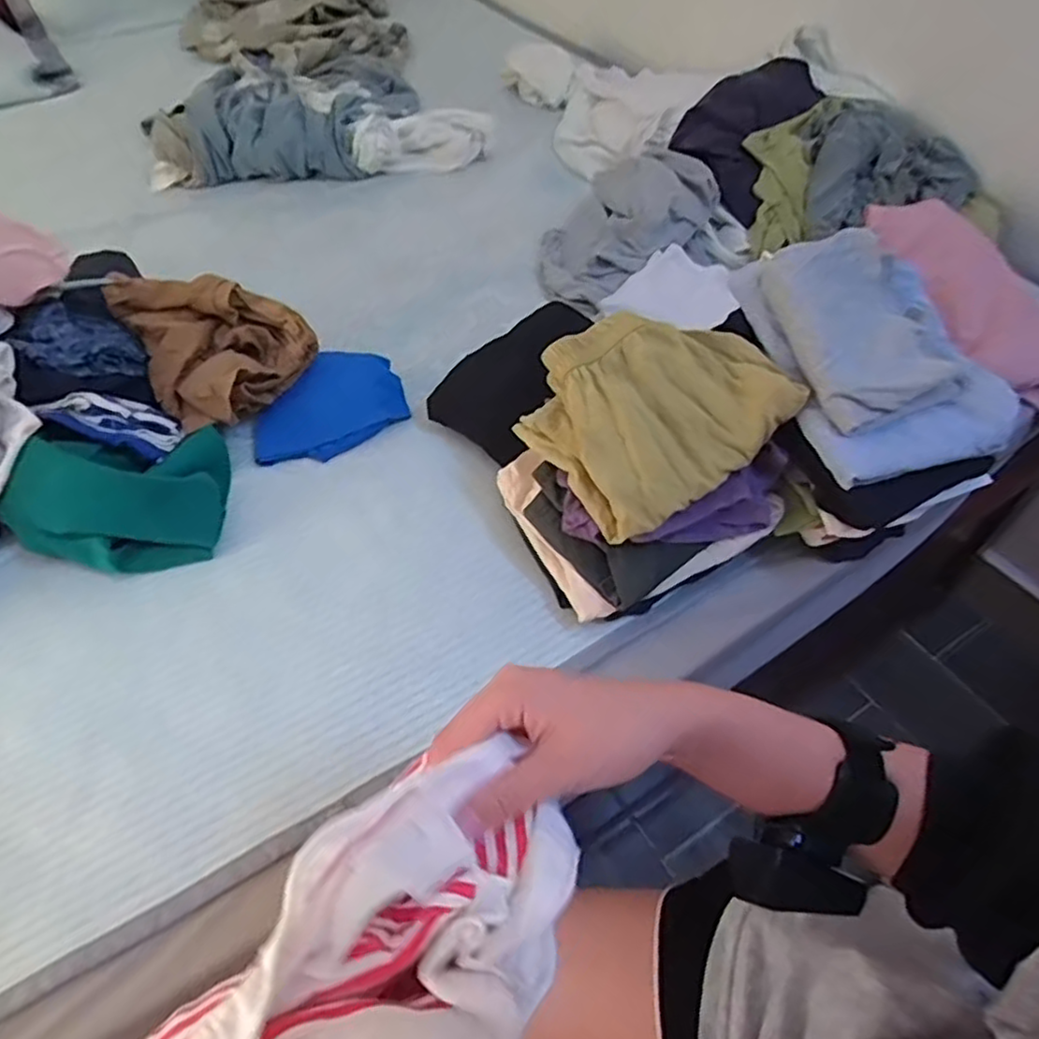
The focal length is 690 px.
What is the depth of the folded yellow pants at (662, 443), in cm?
58.5
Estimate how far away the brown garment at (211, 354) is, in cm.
78.0
